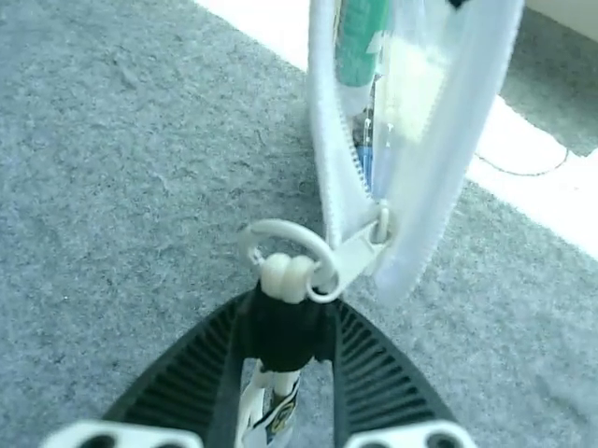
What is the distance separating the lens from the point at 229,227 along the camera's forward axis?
271 mm

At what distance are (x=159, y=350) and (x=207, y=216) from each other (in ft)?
0.285

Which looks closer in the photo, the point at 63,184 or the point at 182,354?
the point at 182,354

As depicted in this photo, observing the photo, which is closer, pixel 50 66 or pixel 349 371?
pixel 349 371

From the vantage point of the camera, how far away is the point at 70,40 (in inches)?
12.99

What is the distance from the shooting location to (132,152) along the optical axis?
28.9cm

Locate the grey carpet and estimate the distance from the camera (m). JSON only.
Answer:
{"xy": [113, 168], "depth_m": 0.282}

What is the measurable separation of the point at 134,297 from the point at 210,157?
0.351 ft

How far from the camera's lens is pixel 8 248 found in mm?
250

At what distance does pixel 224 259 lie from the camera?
26.1cm

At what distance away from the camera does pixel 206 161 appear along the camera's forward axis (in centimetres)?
29.2

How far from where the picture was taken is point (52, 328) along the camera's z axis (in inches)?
9.16

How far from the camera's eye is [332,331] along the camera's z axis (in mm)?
110

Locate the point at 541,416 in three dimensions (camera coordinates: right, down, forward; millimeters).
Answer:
(130, 108, 237)

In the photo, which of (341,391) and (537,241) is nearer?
(341,391)

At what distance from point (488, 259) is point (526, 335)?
2.04 inches

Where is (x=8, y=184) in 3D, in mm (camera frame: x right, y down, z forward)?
(-192, -26, 269)

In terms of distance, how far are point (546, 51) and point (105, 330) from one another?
0.419 metres
